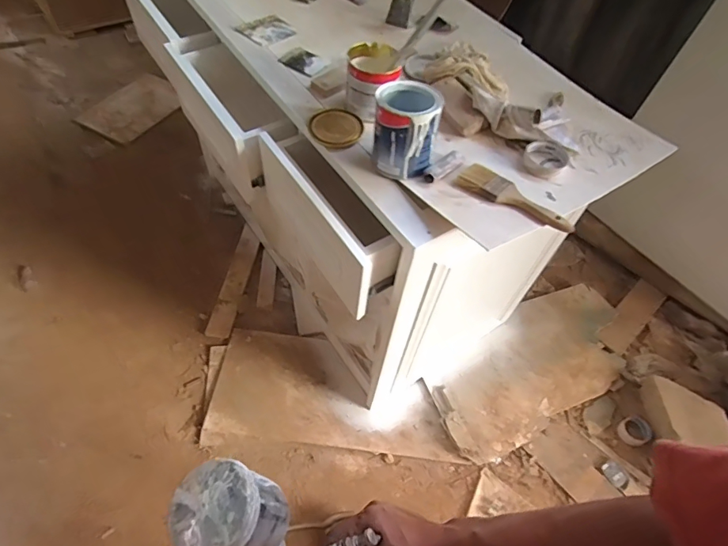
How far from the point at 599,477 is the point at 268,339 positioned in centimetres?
111.8

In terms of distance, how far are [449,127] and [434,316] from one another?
76.8cm

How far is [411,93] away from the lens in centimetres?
79.0

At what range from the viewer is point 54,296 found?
1.633 metres

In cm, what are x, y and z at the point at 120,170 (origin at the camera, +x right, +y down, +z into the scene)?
(-102.9, -43.3, 193.6)

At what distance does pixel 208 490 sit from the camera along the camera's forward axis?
0.384 metres

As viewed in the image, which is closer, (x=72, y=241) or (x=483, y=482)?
(x=483, y=482)

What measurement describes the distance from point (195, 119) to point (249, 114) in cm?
12.7

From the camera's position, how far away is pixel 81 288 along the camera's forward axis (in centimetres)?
166.5

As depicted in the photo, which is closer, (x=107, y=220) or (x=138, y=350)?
(x=138, y=350)

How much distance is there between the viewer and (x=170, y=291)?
1.666 metres

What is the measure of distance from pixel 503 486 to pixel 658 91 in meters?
1.755

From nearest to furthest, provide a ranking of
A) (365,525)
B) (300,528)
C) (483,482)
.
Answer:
(365,525)
(300,528)
(483,482)

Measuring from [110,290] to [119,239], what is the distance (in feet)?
0.772

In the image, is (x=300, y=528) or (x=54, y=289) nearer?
(x=300, y=528)

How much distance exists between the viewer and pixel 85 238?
1776 mm

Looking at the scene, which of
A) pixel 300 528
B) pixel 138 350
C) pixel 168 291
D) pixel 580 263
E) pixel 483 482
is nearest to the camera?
pixel 300 528

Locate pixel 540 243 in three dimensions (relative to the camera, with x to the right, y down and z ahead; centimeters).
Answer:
(56.6, -9.5, 146.5)

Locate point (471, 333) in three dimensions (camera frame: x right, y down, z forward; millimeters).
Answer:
(366, 207, 1566)

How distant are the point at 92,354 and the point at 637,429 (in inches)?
69.96

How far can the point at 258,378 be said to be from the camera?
4.810 ft

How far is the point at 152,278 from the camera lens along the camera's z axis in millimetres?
1715

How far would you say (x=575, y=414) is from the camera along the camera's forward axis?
1.502 m
